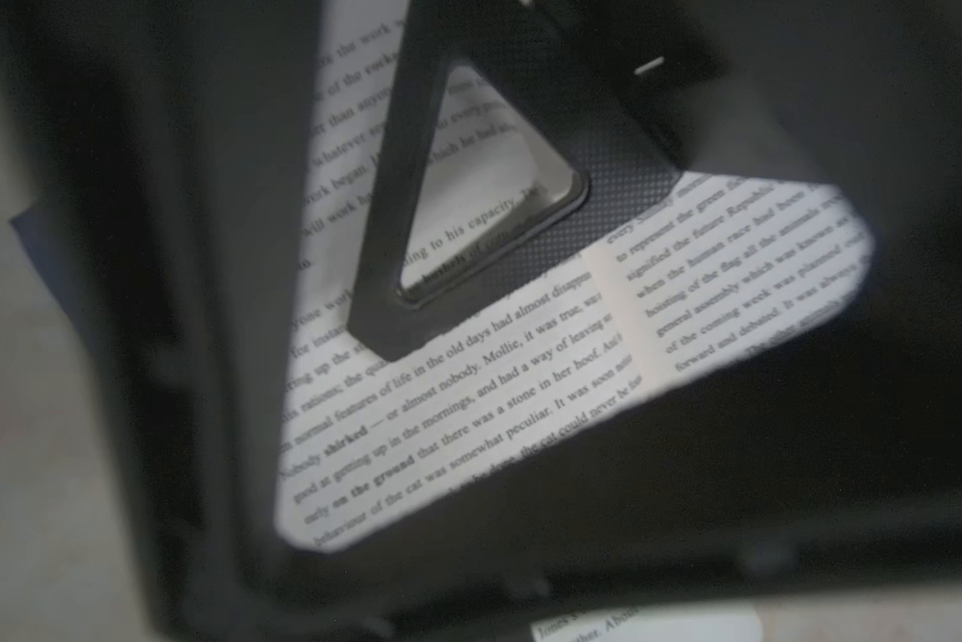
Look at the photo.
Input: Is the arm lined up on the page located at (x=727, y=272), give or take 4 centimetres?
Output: no
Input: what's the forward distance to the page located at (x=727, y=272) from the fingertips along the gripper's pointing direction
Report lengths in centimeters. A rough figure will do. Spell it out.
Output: seven centimetres
